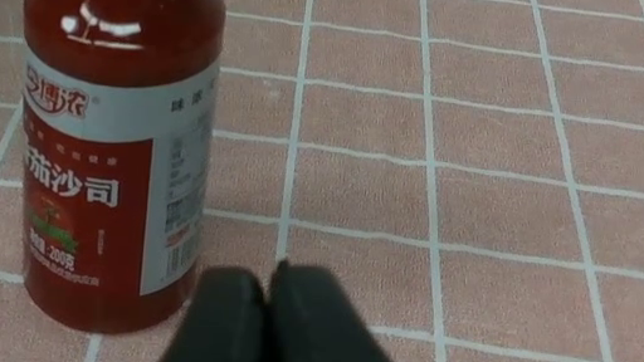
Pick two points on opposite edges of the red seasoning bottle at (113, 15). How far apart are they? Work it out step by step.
Real size ≈ 5.0 cm
Endpoints: (23, 15), (225, 16)
Apparent size = √((225 − 23)² + (16 − 15)²) = 202 px
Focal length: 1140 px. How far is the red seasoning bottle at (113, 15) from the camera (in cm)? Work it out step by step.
Distance from the camera = focal length × real size ÷ apparent size = 1140 × 5.0 ÷ 202 = 28.2 cm
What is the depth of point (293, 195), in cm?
38.5
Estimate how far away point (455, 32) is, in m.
0.482
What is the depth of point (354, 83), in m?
0.444
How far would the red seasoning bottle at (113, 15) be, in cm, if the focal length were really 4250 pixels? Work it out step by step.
Distance from the camera = focal length × real size ÷ apparent size = 4250 × 5.0 ÷ 202 = 105.2 cm
